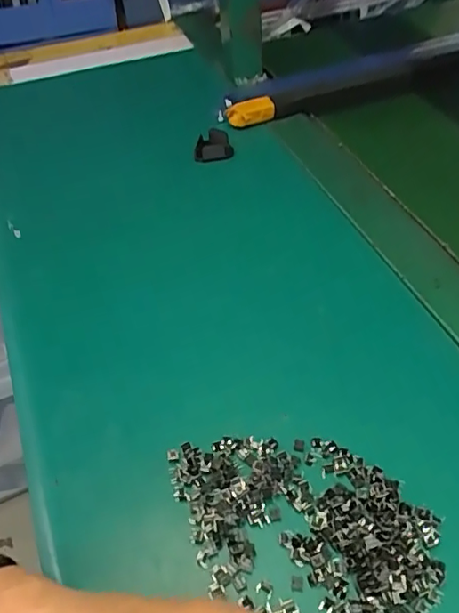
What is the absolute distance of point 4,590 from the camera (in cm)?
21.5

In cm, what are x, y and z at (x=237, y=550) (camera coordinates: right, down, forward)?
(0.5, 13.4, 28.5)

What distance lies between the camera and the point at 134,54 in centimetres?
72.5

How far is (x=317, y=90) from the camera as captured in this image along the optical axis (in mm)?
606

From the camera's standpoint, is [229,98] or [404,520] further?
[229,98]

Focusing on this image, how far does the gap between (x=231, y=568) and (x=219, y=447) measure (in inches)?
2.82

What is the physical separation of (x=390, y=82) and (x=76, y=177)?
0.541 meters

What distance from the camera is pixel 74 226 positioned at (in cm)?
105.7

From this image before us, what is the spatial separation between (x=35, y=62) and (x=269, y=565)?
2.299ft

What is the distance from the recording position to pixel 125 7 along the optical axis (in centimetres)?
74.1

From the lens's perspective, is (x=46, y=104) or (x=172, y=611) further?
(x=46, y=104)

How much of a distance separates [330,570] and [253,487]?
6.0 cm

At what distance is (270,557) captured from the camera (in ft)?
0.936

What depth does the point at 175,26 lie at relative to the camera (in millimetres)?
784

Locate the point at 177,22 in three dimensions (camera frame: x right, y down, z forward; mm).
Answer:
(-76, -415, 784)

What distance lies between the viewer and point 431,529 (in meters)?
0.289

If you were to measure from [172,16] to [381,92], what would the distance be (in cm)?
35.5

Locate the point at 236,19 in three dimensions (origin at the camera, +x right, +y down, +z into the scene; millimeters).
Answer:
(7, -312, 583)

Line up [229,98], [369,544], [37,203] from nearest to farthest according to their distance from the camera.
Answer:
1. [369,544]
2. [229,98]
3. [37,203]

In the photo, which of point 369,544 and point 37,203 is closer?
point 369,544

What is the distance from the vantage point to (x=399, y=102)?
25.98 inches

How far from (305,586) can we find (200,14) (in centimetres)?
79.5

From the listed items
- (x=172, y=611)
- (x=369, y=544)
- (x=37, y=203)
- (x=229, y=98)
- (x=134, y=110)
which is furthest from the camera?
(x=37, y=203)
